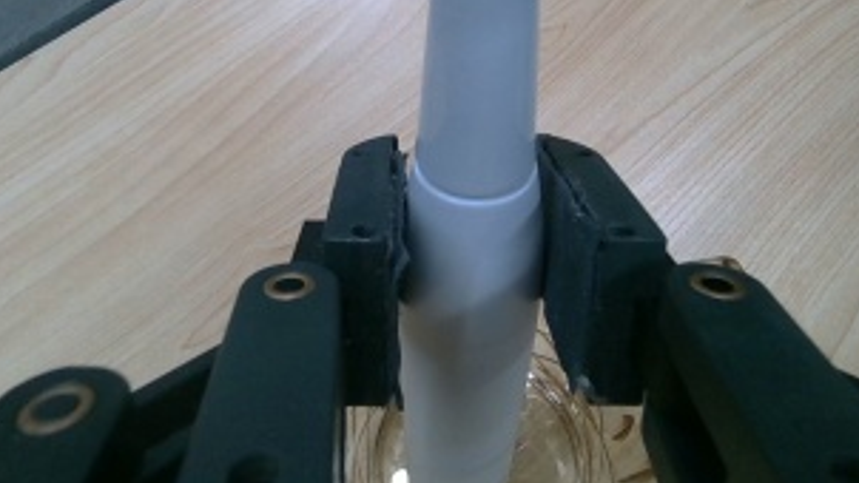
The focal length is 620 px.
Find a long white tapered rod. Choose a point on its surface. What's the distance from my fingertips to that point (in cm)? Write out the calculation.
Where the fingertips would meet: pixel (456, 194), depth ≈ 11.4 cm
Long white tapered rod: pixel (467, 316), depth ≈ 9.4 cm
Forward = object depth − fingertip depth = 9.4 − 11.4 = -2.0 cm
Right of the fingertips ≈ 0.0 cm
Down from the fingertips ≈ 1.7 cm
Straight-line distance = √(forward² + right² + down²) = √((-2.0)² + 0.0² + 1.7²) = 2.6 cm
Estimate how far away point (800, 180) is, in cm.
23.8
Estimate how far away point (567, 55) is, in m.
0.284
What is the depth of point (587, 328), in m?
0.078
